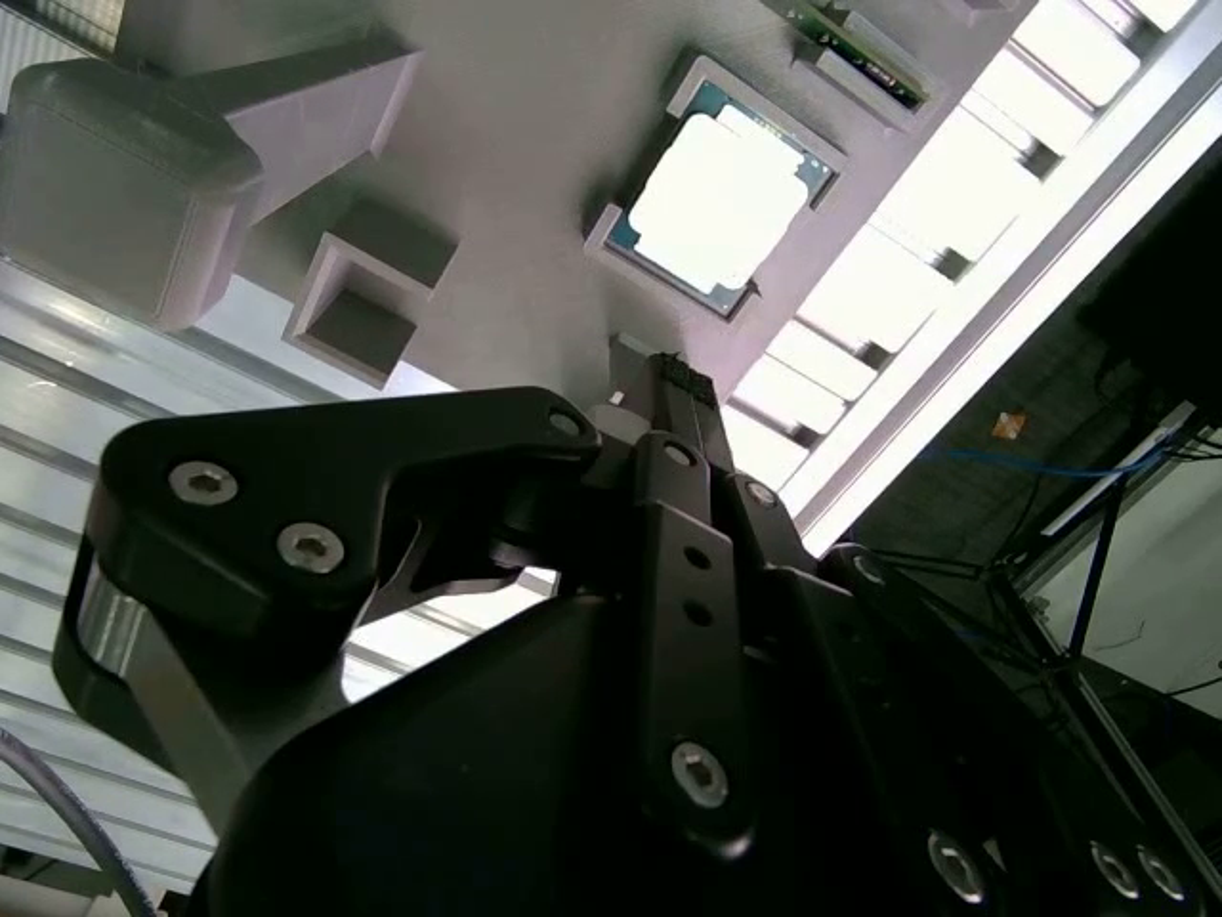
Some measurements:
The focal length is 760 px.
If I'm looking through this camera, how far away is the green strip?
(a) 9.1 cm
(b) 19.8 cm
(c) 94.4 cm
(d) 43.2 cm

b

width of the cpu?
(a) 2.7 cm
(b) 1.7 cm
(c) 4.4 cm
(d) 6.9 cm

c

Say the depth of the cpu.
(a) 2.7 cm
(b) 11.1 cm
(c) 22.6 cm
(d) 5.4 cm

c

